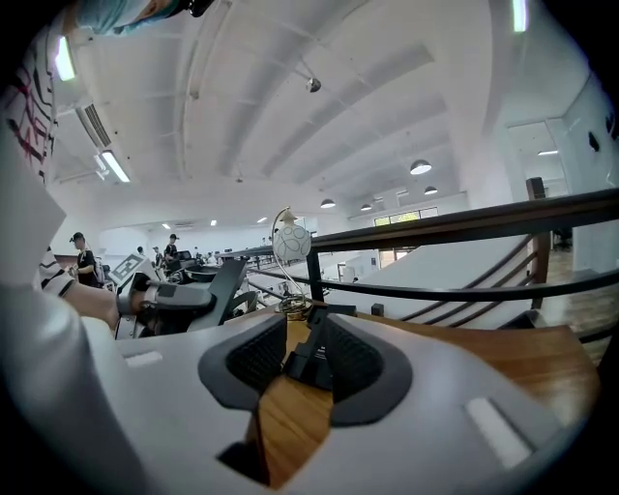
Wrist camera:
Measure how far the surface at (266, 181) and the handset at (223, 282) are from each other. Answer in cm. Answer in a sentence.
They're about 564 cm apart.
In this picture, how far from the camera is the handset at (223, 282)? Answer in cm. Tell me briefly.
21 cm.
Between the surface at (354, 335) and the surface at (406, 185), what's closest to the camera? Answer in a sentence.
It's the surface at (354, 335).
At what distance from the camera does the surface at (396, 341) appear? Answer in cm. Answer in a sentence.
The depth is 6 cm.
